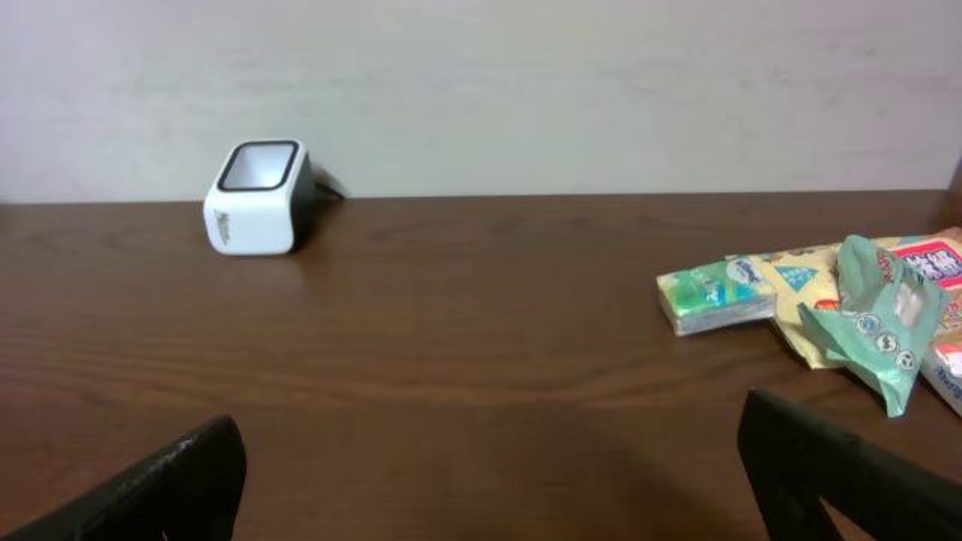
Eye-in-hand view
Input: Is the green packet located at column 874, row 335 sitting left or right of the fingertips?
A: left
B: right
Output: B
Input: how far is the green packet located at column 874, row 335 in front of gripper along the direction its pointing
A: 7.8 in
B: 30.5 in
C: 60.4 in
D: 15.4 in
Output: A
